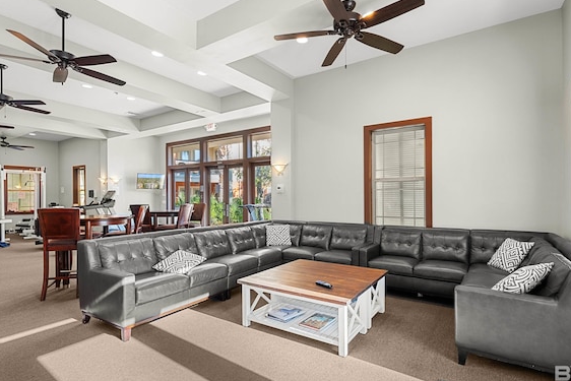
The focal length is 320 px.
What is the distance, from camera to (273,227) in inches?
219

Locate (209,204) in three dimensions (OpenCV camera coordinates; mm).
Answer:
(-2264, 432, 9602)

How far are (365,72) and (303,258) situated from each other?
327cm

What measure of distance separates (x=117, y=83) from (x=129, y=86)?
156 centimetres

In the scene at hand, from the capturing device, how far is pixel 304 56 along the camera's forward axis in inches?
204

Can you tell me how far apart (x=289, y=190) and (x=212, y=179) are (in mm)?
3994

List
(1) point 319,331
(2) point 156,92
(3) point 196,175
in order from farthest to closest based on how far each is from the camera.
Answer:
(3) point 196,175, (2) point 156,92, (1) point 319,331

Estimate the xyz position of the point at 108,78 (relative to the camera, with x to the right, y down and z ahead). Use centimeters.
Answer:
(-251, -158, 460)

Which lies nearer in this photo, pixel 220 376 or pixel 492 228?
pixel 220 376

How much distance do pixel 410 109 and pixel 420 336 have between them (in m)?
3.39

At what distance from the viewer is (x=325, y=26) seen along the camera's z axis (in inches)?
150

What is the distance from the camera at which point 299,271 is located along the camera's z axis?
3542 mm

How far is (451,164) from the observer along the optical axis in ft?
14.9

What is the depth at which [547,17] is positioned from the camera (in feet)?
12.6

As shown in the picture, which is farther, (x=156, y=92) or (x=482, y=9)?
(x=156, y=92)

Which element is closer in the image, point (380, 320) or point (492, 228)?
point (380, 320)

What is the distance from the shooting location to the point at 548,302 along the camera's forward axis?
2.13m

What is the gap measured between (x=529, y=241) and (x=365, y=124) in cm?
288

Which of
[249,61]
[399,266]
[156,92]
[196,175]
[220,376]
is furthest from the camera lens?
[196,175]

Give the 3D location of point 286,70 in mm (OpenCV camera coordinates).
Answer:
(18, -2210, 5851)

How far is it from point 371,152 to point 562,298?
3.53 metres

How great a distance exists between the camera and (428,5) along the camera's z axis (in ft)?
12.3

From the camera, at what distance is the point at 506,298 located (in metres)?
2.25
